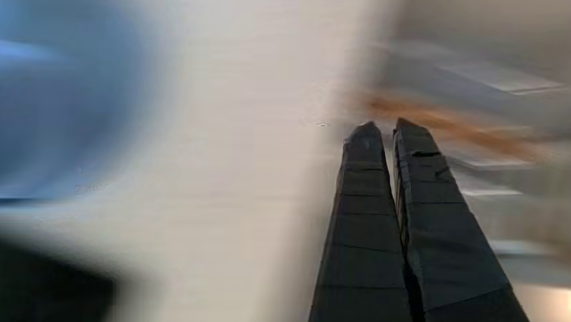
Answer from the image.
1. From this vantage point, how far off is the blue round at (29, 84)?
[a] 101mm
[b] 421mm
[c] 207mm
[b]
2. Now find how far the point at (283, 112) is from the blue round at (29, 84).
[a] 102mm
[b] 151mm
[c] 225mm
[c]
3. does the point at (138, 40) sit further than 800mm away from the lens
[a] No
[b] Yes
[a]
4. Please tell me the depth of the point at (12, 136) as seen from the camera.
[a] 417mm
[b] 616mm
[a]
5. Tell me the distance from the viewpoint to the point at (283, 112).
[a] 372mm
[b] 1405mm
[c] 723mm
[a]
